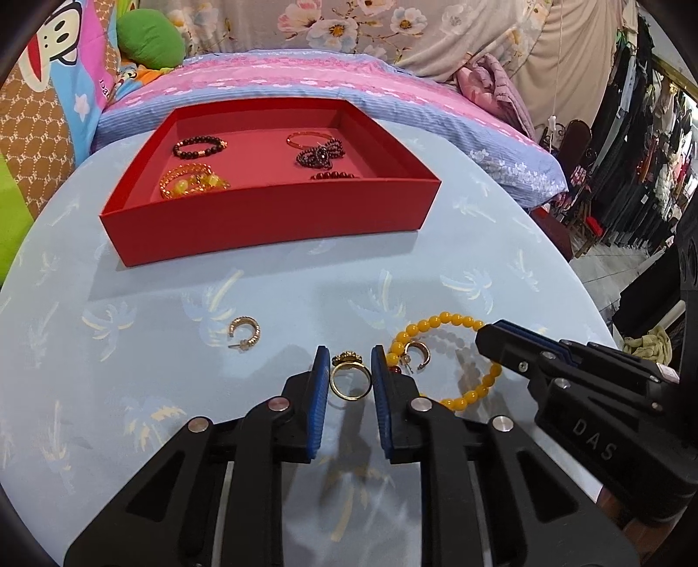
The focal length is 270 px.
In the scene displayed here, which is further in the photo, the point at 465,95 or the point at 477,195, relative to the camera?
the point at 465,95

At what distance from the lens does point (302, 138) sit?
304 mm

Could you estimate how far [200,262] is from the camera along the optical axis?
0.161 meters

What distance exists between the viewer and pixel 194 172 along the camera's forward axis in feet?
0.727

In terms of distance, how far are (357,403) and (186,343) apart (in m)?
0.099

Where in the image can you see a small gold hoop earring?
[417,352]

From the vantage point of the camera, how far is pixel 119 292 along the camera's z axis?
13.3cm

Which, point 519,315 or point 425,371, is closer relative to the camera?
point 425,371

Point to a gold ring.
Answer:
[350,380]

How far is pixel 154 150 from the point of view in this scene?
19.1cm

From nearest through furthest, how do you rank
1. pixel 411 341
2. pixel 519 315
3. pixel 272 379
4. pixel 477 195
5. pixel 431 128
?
1. pixel 272 379
2. pixel 411 341
3. pixel 519 315
4. pixel 477 195
5. pixel 431 128

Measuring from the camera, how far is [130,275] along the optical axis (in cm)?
14.3

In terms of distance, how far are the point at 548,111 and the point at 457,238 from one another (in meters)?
1.401

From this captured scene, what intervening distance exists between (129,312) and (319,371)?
13.1 cm

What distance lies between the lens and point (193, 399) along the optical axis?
0.362 ft

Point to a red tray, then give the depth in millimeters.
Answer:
(271, 218), 162 millimeters

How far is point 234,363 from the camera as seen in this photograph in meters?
0.127

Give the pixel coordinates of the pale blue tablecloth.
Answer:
[436,271]

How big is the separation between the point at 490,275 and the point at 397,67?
4.089 ft

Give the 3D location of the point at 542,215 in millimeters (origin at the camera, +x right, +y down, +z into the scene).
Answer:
(884, -313, 971)

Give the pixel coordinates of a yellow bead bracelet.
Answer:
[441,325]

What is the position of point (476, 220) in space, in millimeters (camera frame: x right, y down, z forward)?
(134, -66, 255)
